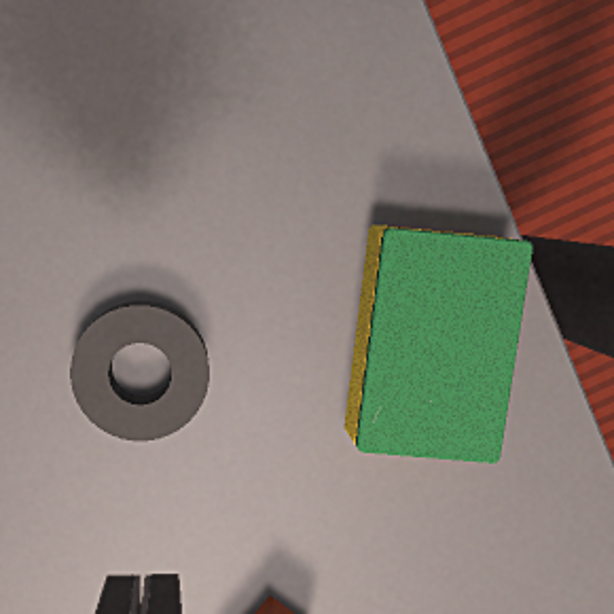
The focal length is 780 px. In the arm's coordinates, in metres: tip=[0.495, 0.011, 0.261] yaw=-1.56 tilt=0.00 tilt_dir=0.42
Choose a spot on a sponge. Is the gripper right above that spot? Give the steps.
Sponge: at (437, 344)
Going straight down, the gripper lands at: (170, 363)
Gap right in the image ≈ 0.130 m
Gap up in the image ≈ 0.013 m
Image right, in the arm's axes = (cos(yaw), sin(yaw)) = (cos(-1.56), sin(-1.56)) = (0.011, -1.000)
Image up, in the arm's axes = (-sin(yaw), cos(yaw)) = (1.000, 0.011)
Move = gap right · image right + gap up · image up = 0.130 · (0.011, -1.000) + 0.013 · (1.000, 0.011) = (0.014, -0.130) m
New position = tip + move = (0.495, 0.011) + (0.014, -0.130) = (0.509, -0.119) m
Distance to move = √(0.014² + (-0.130)²) = 0.131 m
Lined up (within 0.02 m)? 0.131 ≥ 0.02, so no
